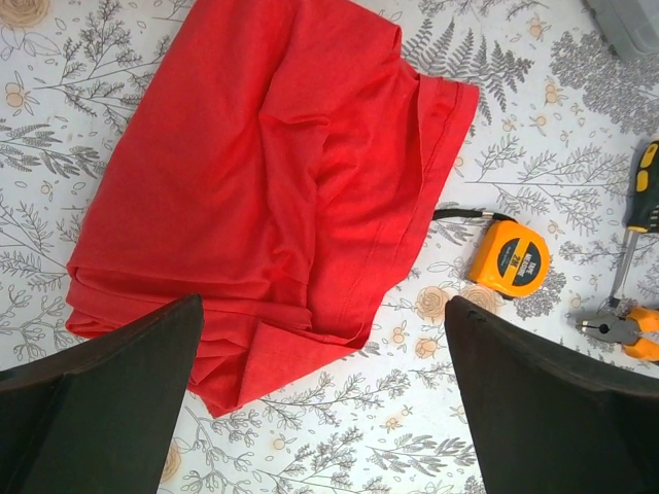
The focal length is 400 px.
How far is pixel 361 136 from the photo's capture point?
0.302 metres

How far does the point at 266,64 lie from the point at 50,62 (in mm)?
160

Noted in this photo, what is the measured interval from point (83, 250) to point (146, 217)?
0.149ft

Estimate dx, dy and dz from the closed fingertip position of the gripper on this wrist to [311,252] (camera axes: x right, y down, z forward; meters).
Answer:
(-0.011, -0.018, 0.150)

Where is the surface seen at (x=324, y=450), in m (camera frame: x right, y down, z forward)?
(-0.006, 0.164, 0.329)

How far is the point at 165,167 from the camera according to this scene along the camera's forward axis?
0.921 ft

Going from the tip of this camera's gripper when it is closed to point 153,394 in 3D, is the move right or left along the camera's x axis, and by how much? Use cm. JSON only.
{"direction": "left", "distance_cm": 4.5}

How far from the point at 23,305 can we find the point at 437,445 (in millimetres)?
347

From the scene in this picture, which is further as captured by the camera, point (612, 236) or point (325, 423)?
point (612, 236)

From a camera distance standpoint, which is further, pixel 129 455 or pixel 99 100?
pixel 99 100

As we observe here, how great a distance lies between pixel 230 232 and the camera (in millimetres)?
285

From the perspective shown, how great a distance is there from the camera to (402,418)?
1.112 ft

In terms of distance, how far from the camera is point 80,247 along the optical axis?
26.8 cm

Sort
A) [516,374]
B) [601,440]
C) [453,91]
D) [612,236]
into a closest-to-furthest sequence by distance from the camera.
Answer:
[601,440] < [516,374] < [453,91] < [612,236]

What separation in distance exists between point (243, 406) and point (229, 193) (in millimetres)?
167

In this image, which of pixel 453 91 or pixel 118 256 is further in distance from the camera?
pixel 453 91

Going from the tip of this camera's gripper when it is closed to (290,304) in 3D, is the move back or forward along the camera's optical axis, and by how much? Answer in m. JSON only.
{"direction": "forward", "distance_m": 0.149}

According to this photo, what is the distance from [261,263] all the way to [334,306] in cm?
6.7

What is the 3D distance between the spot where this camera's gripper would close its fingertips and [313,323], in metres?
0.161

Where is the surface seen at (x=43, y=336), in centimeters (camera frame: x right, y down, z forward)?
(-21.3, 6.2, 29.3)

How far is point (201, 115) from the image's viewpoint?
28.5cm

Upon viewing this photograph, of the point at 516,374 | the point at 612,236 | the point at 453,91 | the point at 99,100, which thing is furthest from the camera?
the point at 612,236

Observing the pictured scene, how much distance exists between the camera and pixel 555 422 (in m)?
0.078

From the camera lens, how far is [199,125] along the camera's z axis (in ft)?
0.934

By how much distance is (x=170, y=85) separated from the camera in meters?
0.284

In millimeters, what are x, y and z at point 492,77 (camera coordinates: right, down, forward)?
(140, -152, 345)

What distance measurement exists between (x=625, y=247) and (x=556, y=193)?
8.8cm
